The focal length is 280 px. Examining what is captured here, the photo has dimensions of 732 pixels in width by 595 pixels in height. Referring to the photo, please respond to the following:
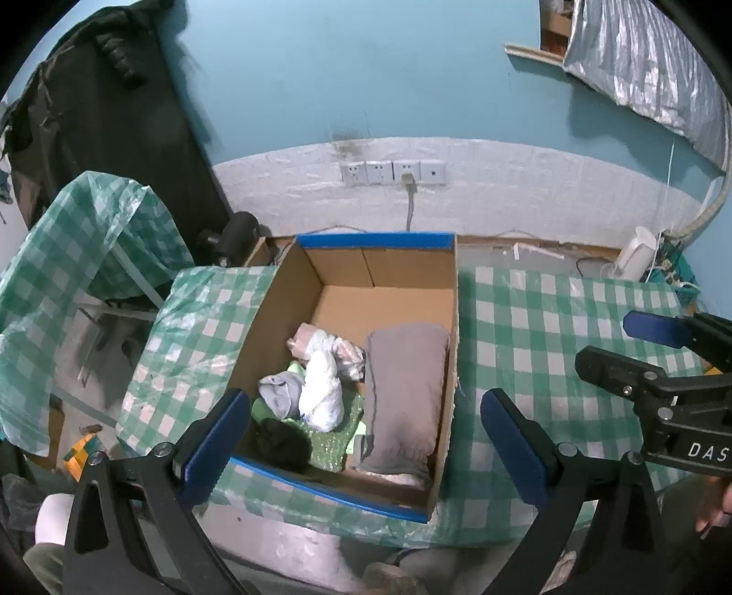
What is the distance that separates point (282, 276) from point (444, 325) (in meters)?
0.230

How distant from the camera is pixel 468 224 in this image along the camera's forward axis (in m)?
0.932

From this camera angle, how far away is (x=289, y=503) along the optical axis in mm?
268

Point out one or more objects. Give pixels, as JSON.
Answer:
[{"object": "box", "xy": [451, 366]}]

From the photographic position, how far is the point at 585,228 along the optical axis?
0.806m

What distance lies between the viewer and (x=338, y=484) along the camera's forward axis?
0.281 m

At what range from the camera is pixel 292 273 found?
0.385 m

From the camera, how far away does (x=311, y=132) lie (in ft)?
2.417

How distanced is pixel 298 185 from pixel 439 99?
0.556 metres

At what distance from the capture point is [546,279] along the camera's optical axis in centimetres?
39.7

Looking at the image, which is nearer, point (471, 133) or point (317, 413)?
point (317, 413)

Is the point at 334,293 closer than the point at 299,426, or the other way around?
the point at 299,426

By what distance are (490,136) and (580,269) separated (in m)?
0.626

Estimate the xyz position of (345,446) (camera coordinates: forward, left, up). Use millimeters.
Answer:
(300, 22, -162)

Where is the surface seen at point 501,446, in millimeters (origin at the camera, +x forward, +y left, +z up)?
(84, -50, -50)

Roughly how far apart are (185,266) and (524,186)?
3.406ft

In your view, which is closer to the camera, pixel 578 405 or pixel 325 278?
pixel 578 405

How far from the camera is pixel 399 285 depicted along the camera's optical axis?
16.83 inches
